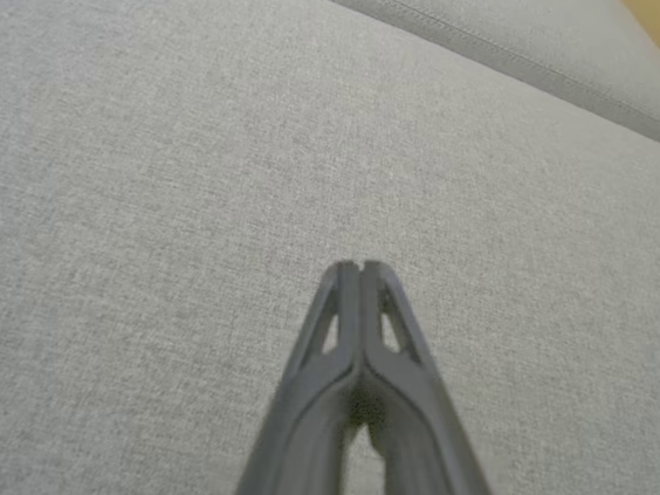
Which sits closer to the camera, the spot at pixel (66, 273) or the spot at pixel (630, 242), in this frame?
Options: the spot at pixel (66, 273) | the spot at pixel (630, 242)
the spot at pixel (66, 273)

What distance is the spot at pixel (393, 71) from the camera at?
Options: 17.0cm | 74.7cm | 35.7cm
35.7cm

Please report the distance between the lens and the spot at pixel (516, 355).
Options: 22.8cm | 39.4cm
22.8cm

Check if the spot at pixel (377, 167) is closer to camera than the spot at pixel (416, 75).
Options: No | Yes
Yes

